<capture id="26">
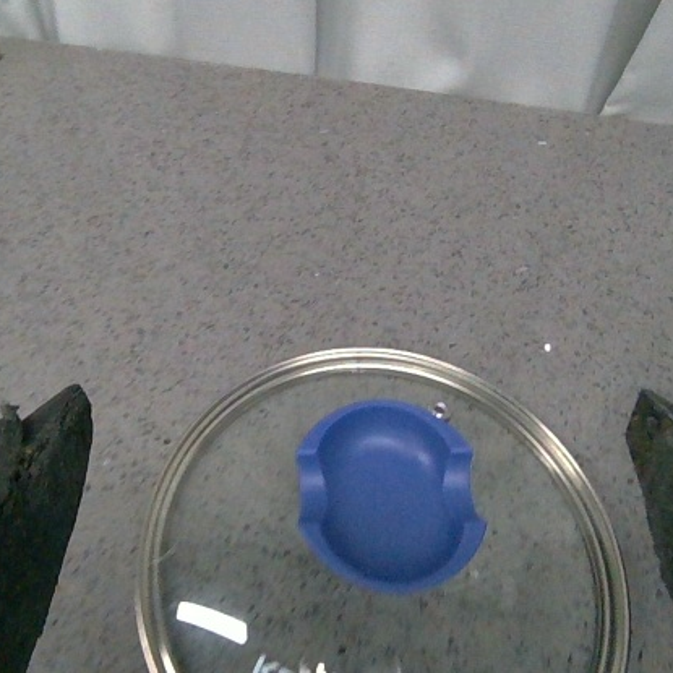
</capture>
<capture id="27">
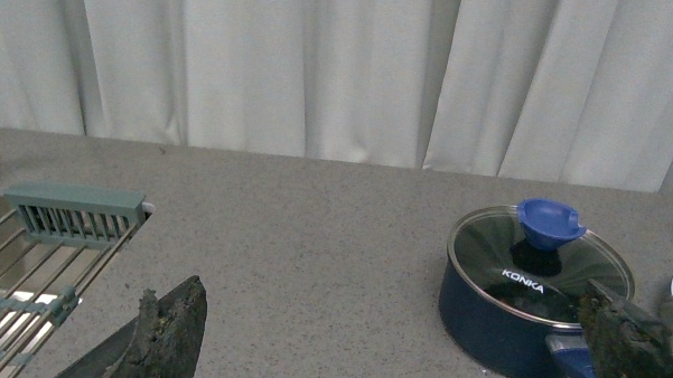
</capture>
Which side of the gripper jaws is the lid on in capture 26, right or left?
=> left
